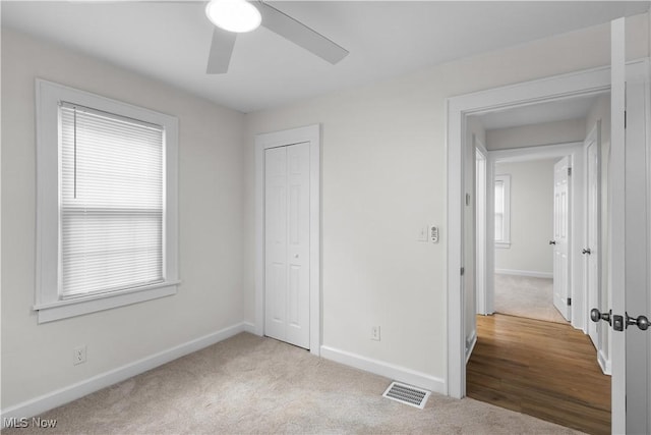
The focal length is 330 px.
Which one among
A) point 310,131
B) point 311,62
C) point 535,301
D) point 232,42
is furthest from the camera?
point 535,301

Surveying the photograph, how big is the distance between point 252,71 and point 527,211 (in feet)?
21.6

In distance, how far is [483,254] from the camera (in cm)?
443

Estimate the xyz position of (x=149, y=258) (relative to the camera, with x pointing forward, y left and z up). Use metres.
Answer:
(2.84, 1.50, -0.35)

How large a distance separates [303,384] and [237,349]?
927 mm

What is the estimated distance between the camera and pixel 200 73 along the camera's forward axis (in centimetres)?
269

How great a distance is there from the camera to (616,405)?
126 centimetres

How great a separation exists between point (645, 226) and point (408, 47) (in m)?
1.65

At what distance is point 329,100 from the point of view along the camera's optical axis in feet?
10.1

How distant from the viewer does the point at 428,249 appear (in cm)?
256

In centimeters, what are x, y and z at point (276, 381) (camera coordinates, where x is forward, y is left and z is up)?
(262, 39, -129)

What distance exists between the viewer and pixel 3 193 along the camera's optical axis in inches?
79.4

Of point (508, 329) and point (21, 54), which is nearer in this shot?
point (21, 54)

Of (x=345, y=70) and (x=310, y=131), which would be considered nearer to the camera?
(x=345, y=70)

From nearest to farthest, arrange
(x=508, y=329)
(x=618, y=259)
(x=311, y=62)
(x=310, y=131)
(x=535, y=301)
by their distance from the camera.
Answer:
(x=618, y=259)
(x=311, y=62)
(x=310, y=131)
(x=508, y=329)
(x=535, y=301)

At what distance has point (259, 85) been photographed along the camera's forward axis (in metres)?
2.89

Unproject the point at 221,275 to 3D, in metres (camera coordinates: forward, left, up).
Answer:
(3.48, 1.09, -0.60)

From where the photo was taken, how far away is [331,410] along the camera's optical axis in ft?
7.41

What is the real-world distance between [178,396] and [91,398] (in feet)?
1.95

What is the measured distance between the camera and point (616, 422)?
125 cm

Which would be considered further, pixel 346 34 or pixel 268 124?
pixel 268 124

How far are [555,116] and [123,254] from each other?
4655 millimetres

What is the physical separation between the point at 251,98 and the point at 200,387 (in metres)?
2.54
